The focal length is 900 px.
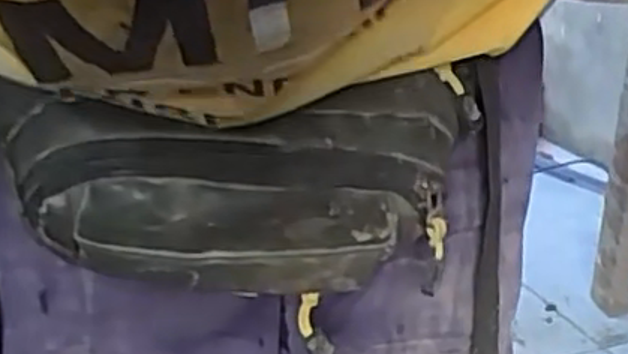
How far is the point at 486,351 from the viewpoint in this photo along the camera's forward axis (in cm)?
48.1

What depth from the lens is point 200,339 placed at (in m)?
0.453

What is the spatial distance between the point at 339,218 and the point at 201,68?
0.120 m

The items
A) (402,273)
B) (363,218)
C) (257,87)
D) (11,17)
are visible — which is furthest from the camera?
(402,273)

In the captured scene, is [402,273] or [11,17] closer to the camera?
[11,17]

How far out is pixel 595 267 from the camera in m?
1.410

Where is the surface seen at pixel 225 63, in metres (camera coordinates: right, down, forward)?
(-0.027, -0.035, 0.285)

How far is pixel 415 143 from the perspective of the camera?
0.402 m

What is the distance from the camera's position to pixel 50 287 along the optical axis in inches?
17.63

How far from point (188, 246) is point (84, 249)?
0.141 feet

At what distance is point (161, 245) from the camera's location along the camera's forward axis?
38.1cm

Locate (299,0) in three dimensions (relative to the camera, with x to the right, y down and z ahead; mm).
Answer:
(-4, -50, 263)

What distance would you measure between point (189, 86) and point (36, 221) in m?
0.119

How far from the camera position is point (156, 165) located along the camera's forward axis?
1.219 feet

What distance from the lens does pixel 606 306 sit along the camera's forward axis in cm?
140.8

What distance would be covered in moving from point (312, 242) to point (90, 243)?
0.089 meters

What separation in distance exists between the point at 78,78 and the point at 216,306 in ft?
0.700

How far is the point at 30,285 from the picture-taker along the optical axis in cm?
44.8

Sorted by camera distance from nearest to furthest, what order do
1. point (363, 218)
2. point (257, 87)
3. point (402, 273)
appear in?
point (257, 87) < point (363, 218) < point (402, 273)

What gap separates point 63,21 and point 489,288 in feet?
0.992

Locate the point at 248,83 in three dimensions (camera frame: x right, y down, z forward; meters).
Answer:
(-0.022, -0.032, 0.315)

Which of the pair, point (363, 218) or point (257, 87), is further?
point (363, 218)

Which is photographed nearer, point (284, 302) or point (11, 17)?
point (11, 17)
